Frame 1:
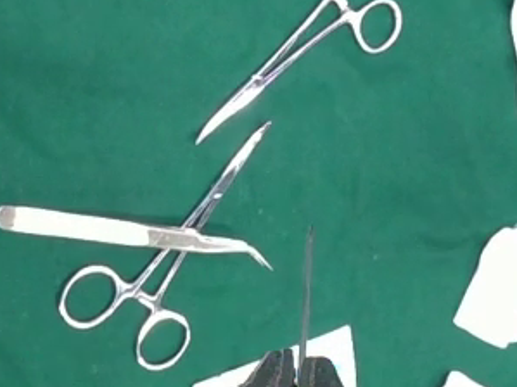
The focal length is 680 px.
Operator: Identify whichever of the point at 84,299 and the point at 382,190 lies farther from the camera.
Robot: point at 382,190
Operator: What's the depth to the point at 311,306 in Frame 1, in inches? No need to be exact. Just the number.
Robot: 14
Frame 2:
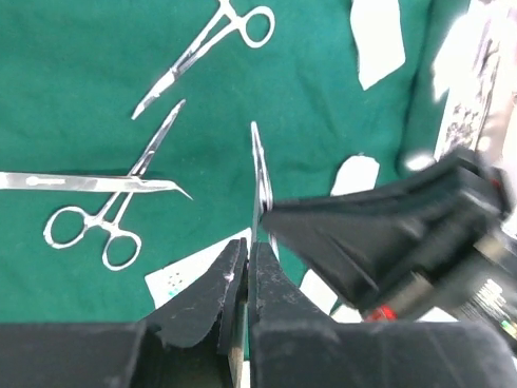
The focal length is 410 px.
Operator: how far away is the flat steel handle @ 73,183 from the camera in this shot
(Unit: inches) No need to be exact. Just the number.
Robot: 10
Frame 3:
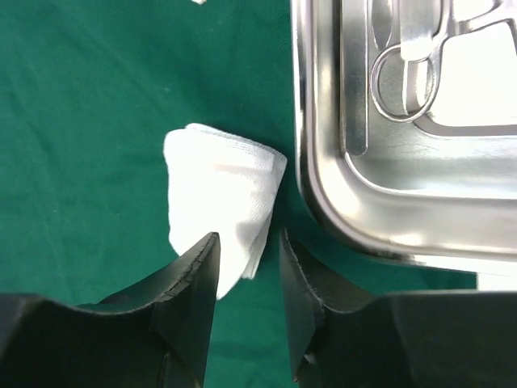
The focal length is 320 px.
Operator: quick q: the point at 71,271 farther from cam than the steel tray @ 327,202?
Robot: Yes
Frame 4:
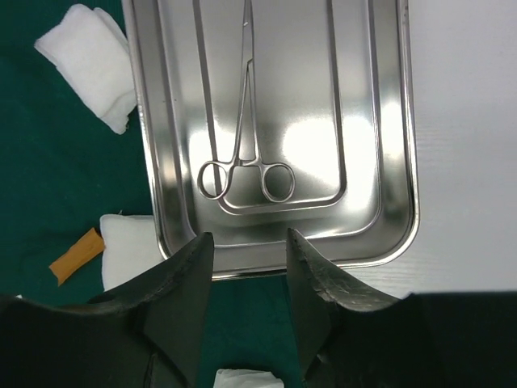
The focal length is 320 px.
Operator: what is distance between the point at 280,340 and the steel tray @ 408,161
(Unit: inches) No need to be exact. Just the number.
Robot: 6
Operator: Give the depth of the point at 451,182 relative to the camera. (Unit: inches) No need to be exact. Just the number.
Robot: 9
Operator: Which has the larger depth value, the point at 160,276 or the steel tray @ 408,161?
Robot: steel tray @ 408,161
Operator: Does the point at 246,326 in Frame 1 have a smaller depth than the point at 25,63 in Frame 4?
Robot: No
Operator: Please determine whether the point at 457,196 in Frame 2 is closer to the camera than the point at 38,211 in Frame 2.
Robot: Yes
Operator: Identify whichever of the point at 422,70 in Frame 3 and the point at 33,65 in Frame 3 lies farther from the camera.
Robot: point at 33,65 in Frame 3
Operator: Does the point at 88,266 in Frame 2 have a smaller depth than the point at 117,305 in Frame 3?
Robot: No
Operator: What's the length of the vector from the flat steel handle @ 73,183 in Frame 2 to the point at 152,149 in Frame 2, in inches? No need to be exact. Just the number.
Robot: 2
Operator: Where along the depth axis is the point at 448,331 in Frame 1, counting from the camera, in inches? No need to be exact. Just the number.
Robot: 16
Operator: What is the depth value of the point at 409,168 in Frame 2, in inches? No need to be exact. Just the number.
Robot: 16
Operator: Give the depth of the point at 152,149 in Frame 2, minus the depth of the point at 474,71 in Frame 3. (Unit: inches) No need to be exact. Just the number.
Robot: 7
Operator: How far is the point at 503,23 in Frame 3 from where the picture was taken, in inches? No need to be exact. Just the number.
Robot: 4
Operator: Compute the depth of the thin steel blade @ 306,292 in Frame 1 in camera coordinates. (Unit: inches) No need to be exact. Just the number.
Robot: 13
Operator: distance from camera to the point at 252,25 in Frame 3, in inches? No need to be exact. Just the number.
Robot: 6
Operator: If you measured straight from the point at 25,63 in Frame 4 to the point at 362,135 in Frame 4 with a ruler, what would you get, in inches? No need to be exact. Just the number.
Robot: 10
